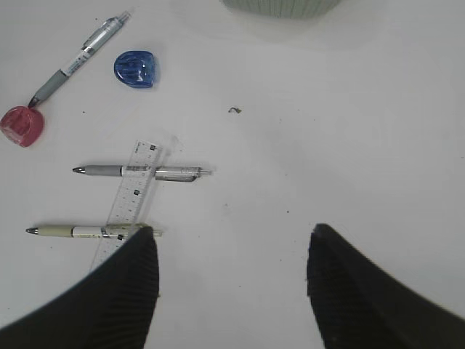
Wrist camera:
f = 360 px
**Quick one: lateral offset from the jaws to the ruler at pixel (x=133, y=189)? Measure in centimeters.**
9.9 cm left

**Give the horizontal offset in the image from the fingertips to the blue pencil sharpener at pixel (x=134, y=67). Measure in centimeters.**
9.5 cm left

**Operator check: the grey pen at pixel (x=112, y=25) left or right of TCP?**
left

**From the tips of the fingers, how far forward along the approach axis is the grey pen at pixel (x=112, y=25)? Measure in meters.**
~0.317 m

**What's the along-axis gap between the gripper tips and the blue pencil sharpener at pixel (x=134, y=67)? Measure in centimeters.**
~28.4 cm

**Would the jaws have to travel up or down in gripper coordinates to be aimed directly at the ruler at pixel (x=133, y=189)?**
down

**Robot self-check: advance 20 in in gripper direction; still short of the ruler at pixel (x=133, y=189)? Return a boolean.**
false

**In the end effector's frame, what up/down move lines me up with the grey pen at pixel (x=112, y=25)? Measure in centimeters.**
4.6 cm up

